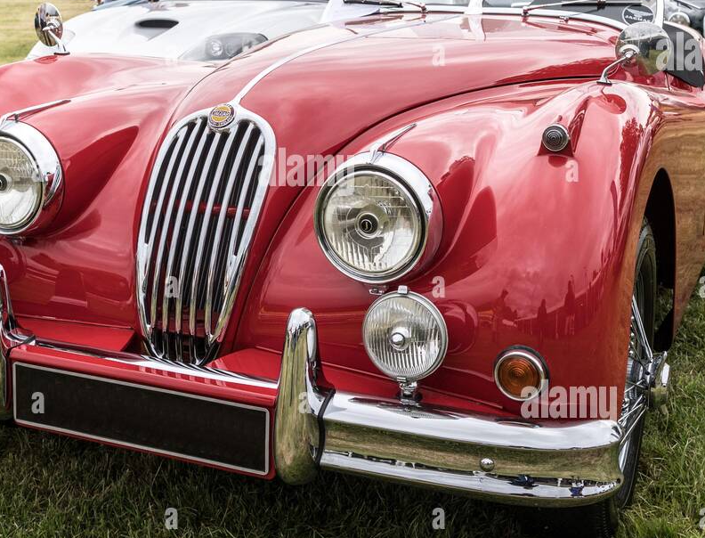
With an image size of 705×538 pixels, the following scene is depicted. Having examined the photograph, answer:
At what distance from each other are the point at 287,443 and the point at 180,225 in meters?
0.69

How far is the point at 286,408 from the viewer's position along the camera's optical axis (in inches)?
77.2

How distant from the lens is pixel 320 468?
6.61 ft

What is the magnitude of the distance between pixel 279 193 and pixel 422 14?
1574 millimetres

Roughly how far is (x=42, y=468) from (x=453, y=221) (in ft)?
5.02

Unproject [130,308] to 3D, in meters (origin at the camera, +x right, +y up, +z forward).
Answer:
(-0.58, -0.10, 2.35)

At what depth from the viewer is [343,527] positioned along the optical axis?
2506mm

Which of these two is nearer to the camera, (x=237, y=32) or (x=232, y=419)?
(x=232, y=419)

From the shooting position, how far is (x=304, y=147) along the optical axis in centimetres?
239

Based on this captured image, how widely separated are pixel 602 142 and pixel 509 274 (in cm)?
44

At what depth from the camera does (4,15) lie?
2207 centimetres

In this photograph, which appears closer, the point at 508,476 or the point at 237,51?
the point at 508,476

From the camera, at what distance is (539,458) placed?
1.89 meters

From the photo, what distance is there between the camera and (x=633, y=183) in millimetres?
2163

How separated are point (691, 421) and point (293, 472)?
1.61 meters

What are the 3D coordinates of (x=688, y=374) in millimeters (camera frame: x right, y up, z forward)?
(1220, -380, 3390)

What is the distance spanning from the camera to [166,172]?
95.2 inches

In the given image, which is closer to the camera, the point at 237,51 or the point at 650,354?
the point at 650,354

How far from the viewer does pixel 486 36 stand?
298cm

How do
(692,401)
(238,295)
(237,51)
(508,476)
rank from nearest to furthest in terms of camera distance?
(508,476) < (238,295) < (692,401) < (237,51)

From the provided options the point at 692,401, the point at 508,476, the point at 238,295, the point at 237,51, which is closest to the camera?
the point at 508,476

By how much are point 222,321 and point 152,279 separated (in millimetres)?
230

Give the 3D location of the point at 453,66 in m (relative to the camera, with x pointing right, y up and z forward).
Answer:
(0.30, 0.60, 2.66)
